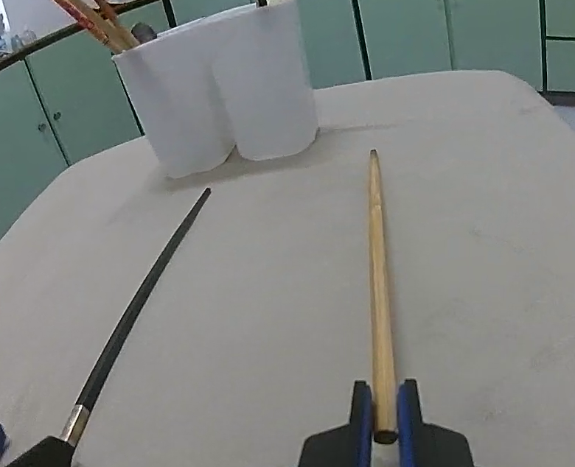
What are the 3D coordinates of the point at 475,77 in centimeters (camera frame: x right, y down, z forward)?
(18.4, -16.5, 41.6)

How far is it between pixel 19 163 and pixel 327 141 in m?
1.455

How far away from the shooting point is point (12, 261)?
37.8 cm

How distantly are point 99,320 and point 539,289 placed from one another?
0.773 ft

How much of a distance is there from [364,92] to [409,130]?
122 mm

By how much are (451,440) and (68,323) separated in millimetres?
246

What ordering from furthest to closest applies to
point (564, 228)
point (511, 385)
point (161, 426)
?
point (564, 228) > point (161, 426) > point (511, 385)

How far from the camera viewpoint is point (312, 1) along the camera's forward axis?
172.5 cm

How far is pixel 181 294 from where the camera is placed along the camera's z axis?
0.244 metres

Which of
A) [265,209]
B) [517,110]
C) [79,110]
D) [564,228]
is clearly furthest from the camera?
[79,110]

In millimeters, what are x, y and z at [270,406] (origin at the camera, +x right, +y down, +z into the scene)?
(-8, 65, 164)

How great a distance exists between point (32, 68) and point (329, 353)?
1.691 meters

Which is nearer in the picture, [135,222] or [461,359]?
[461,359]

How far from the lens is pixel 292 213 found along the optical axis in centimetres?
27.9

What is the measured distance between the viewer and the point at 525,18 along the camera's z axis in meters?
1.385

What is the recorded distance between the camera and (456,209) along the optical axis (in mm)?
234

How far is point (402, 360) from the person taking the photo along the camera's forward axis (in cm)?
16.3

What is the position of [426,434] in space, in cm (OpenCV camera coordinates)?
(2.8, 4.3, 8.6)

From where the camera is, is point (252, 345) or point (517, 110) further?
point (517, 110)

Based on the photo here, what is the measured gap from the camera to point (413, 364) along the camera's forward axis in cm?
16.0

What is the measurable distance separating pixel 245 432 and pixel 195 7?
7.168 feet

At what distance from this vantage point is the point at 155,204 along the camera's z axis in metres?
0.356
